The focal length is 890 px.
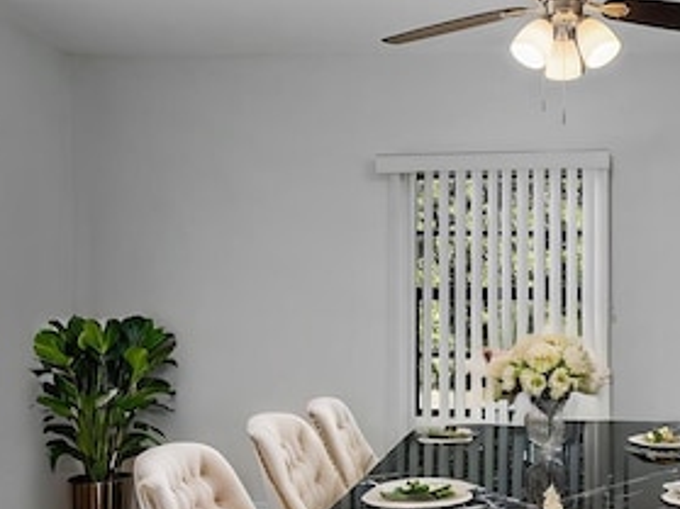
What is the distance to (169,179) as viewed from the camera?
5.32 meters

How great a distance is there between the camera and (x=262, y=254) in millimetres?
5175

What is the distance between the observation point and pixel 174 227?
17.3 feet

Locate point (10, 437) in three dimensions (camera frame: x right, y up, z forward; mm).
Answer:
(-1573, -907, 4681)

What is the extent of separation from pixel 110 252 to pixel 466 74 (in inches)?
88.0

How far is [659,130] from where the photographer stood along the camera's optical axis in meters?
4.73

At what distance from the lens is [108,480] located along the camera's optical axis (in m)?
4.63

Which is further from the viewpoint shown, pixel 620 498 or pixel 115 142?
pixel 115 142

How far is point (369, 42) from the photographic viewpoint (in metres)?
4.83

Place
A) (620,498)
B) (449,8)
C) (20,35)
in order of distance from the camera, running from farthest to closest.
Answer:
1. (20,35)
2. (449,8)
3. (620,498)

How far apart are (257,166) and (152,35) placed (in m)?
0.85

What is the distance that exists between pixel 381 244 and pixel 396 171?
1.35 feet

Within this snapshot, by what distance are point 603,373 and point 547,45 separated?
1.04 meters

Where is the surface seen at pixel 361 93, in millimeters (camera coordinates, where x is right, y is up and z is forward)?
(143, 891, 5113)

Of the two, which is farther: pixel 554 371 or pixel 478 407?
pixel 478 407

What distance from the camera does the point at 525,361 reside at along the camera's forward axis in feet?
8.75

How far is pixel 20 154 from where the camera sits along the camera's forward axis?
490 cm

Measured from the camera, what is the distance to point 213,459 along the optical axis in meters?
2.56

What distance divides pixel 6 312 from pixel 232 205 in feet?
4.17

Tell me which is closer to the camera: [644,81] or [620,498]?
[620,498]

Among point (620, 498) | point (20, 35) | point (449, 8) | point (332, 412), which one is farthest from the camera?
point (20, 35)

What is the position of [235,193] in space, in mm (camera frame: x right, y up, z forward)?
(-558, 332, 5232)

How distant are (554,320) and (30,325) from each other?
2.71 m
